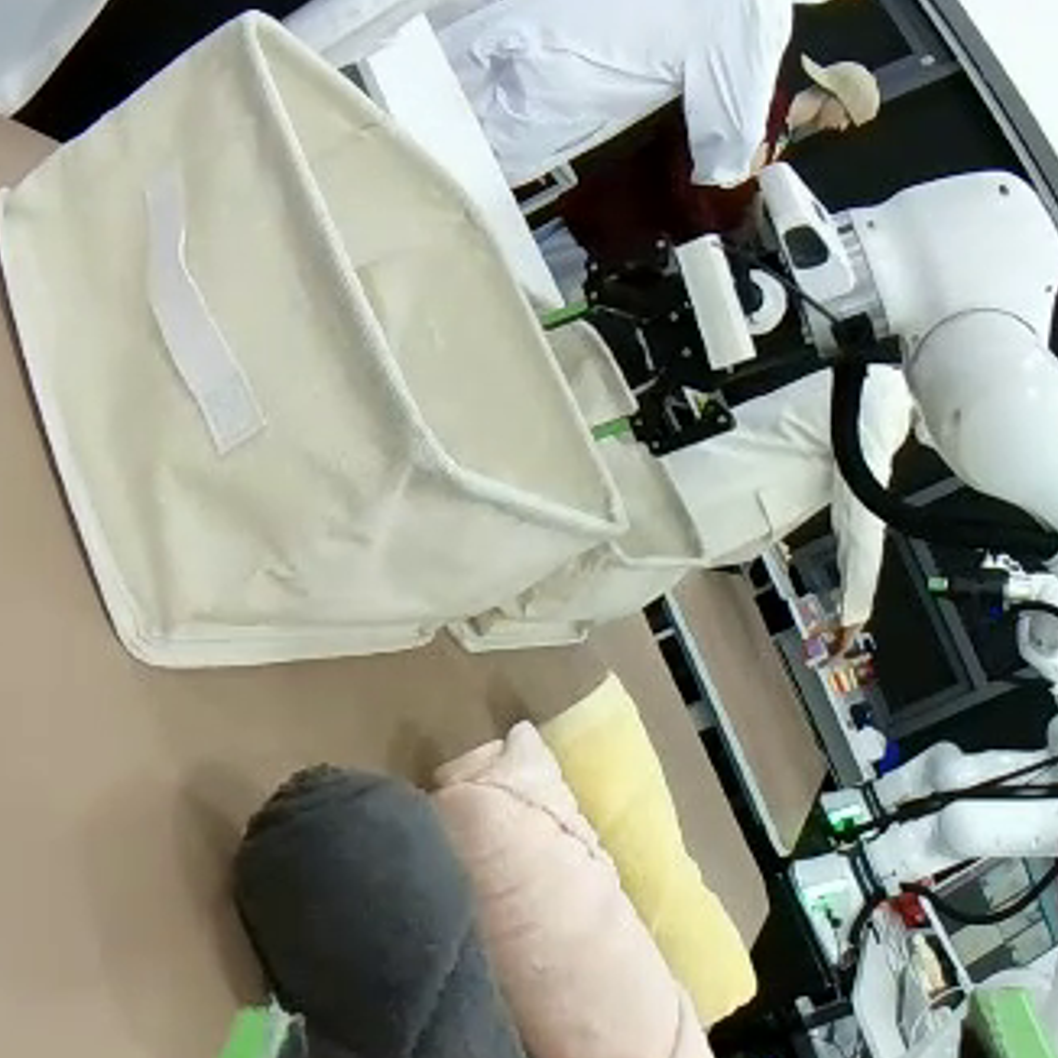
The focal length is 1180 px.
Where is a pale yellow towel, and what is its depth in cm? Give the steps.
Location: (602, 748)
Opposite edges: (579, 703), (737, 1004)
Apparent span = √((737 − 579)² + (1004 − 703)²) = 340 px
Actual span ≈ 20.5 cm
Depth = focal length × actual span ÷ apparent span = 1180 × 20.5 ÷ 340 = 71.1 cm
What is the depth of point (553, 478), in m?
0.63
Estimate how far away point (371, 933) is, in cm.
36.7
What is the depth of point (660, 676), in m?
1.21
